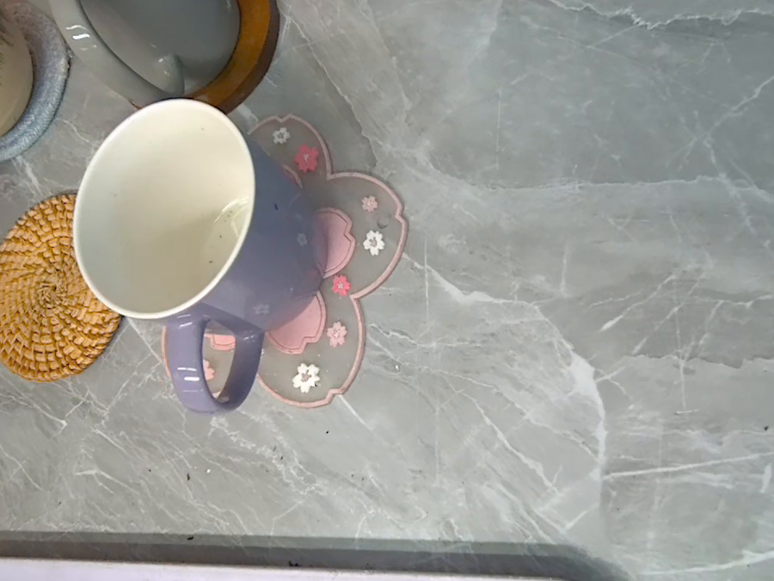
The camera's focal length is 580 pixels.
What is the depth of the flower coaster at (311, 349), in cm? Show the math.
Real size ≈ 13.0 cm
Edges: (325, 142), (338, 395)
Apparent size = √((338 - 325)² + (395 - 142)²) = 253 px
Depth = focal length · real size / apparent size = 580 · 13.0 / 253 = 29.8 cm
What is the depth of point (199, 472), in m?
0.310
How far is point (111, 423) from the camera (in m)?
0.330
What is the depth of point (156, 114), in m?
0.249
